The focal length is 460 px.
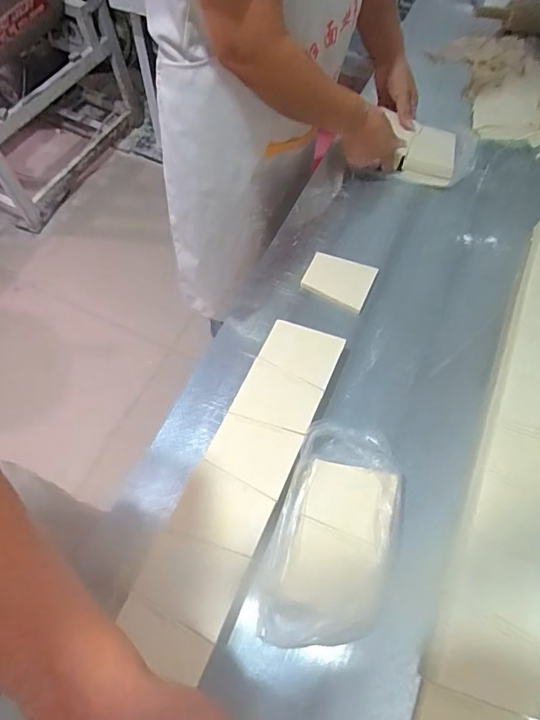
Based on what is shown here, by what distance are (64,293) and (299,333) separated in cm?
131.7

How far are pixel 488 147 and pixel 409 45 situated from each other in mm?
477

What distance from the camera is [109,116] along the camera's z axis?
2036 mm

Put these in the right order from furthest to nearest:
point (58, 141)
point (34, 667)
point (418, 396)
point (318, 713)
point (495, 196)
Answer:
point (58, 141)
point (495, 196)
point (418, 396)
point (318, 713)
point (34, 667)

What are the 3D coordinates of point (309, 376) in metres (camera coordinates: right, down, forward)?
(0.051, 0.021, 0.597)

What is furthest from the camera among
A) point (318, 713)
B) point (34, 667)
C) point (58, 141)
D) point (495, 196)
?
point (58, 141)

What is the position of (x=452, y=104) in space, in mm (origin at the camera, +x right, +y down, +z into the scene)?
(410, -573, 1024)

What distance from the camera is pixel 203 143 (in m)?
0.778

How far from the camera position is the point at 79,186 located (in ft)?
6.298

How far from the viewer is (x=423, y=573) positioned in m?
0.524

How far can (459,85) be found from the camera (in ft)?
3.364

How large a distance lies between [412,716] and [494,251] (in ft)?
2.180

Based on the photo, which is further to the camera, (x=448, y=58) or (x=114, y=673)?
(x=448, y=58)

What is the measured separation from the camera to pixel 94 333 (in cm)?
161.1

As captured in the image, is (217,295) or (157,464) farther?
(217,295)

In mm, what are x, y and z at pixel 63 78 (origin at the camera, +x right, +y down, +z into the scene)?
(-760, -1037, 1681)

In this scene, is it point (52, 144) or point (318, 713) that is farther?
point (52, 144)

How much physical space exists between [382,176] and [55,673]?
828mm

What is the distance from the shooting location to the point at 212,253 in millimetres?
1016

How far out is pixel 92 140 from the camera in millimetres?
2046

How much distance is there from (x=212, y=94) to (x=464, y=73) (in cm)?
66.3

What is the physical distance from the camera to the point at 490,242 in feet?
2.535

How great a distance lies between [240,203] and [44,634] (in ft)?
2.556
